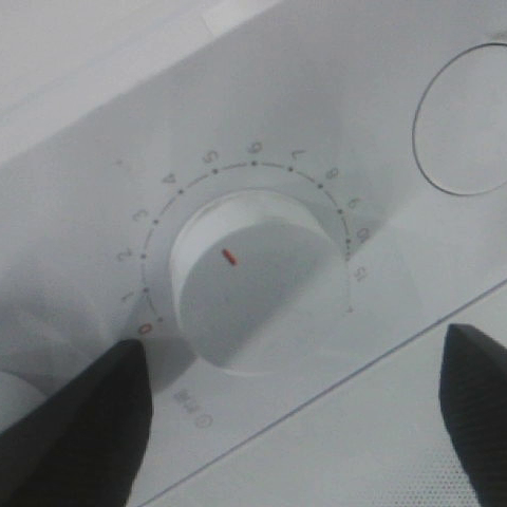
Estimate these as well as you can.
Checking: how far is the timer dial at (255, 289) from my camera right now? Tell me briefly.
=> 10.6 cm from the camera.
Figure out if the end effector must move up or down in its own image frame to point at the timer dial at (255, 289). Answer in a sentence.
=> Move the hand up.
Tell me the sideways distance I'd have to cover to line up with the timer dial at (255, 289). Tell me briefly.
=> 0.6 cm left, approximately.
